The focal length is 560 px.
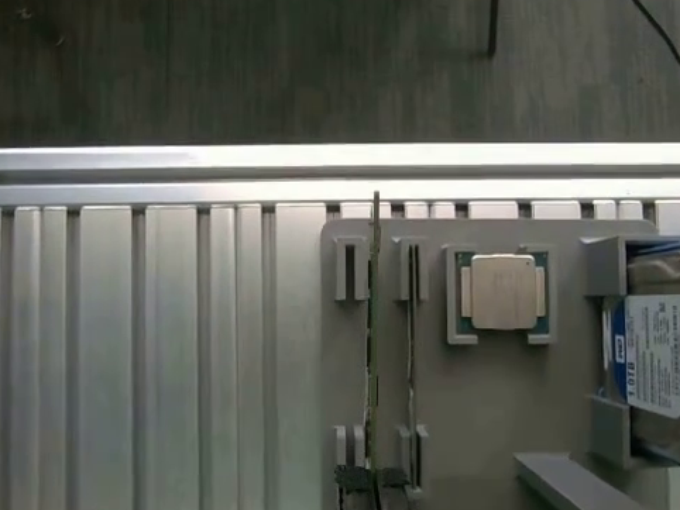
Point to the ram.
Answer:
(375, 314)

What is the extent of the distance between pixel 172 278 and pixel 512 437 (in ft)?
0.742

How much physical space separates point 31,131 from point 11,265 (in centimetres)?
99.2

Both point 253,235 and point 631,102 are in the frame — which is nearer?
point 253,235

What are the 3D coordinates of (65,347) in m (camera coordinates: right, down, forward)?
(-0.166, 0.056, 0.333)

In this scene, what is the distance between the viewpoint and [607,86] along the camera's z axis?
1.245 metres

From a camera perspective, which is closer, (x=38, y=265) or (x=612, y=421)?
(x=612, y=421)

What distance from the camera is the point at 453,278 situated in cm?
32.3

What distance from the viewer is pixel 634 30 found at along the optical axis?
1264 mm

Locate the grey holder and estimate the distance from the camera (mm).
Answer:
[487, 413], 326 mm

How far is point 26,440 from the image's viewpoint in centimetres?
32.7

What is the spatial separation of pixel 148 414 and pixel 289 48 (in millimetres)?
1044

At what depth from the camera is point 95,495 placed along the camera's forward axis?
32.4 cm

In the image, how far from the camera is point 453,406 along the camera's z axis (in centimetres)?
32.6

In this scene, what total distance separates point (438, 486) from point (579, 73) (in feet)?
3.849

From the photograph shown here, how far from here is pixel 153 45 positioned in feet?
3.971

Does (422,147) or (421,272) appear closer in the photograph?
(421,272)

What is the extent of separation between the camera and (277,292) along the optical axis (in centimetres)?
33.8

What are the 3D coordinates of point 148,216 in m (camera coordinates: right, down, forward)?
(-0.117, -0.023, 0.341)
